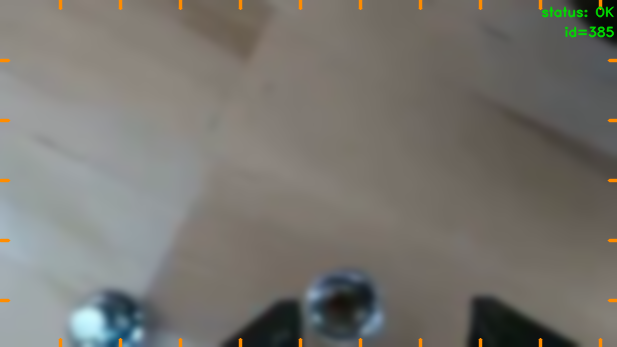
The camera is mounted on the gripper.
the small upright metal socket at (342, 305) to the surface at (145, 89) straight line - 7.3 cm
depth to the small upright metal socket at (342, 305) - 13.3 cm
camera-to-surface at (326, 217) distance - 14.1 cm
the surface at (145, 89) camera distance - 14.9 cm
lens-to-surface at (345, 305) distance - 13.3 cm
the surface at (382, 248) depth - 13.9 cm
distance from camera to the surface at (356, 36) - 15.6 cm
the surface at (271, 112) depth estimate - 14.8 cm
